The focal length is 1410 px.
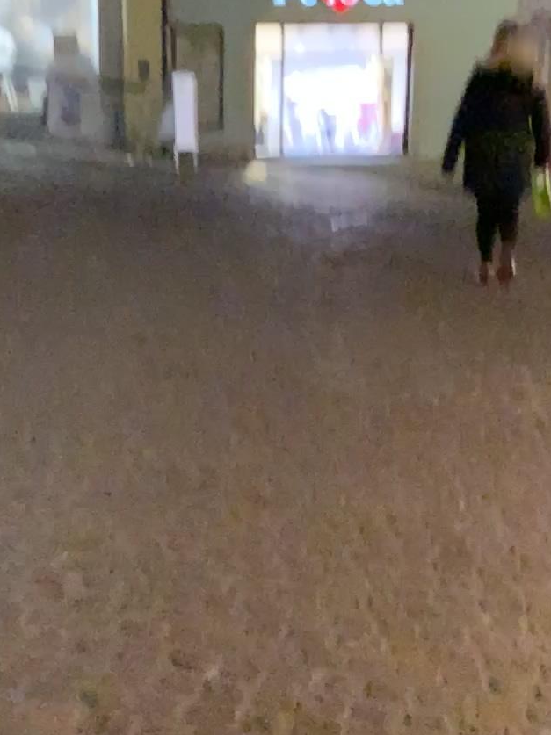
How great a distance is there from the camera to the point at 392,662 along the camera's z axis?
302cm

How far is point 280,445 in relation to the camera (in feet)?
14.9

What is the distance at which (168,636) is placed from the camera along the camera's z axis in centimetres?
304

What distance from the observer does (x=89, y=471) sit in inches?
162

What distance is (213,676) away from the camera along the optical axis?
2.88m

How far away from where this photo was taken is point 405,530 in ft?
12.6

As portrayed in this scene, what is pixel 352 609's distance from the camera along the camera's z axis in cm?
328
